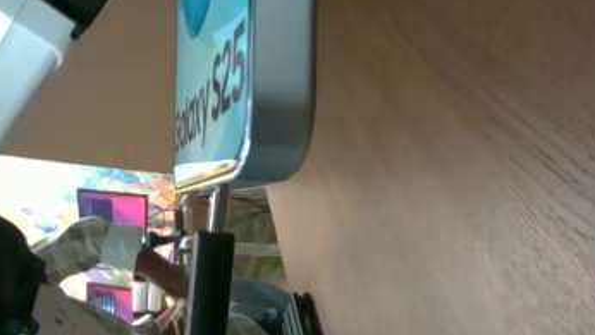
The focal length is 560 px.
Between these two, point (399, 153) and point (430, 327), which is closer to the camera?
point (430, 327)

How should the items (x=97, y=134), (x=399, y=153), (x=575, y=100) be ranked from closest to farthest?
1. (x=575, y=100)
2. (x=399, y=153)
3. (x=97, y=134)

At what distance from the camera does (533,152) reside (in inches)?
12.58

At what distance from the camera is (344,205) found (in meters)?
0.587

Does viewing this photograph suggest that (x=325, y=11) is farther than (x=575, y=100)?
Yes

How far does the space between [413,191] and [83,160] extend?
25.41 inches

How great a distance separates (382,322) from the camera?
1.558 ft

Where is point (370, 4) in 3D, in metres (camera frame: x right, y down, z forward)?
(0.067, -0.156, 0.566)

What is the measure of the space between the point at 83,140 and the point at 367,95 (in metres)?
0.532

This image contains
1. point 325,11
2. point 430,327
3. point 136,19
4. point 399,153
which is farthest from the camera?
point 136,19

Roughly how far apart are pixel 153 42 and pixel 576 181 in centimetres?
65.7

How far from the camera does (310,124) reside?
0.206ft

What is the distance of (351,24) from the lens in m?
0.616

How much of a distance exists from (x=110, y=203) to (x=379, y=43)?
2444 millimetres

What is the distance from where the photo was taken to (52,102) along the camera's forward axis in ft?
2.739

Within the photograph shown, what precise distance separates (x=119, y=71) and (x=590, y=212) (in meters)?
0.703

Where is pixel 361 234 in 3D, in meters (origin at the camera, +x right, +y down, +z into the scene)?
(0.057, 0.063, 0.534)

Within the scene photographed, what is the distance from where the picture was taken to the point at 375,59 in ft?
1.780

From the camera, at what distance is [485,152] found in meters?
0.360

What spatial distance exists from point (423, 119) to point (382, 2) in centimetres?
15.1

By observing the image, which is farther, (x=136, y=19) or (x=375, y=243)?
(x=136, y=19)

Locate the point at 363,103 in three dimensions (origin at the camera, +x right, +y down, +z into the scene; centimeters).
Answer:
(6.0, -6.0, 56.0)

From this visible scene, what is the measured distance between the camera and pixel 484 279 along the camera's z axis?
34.8 cm
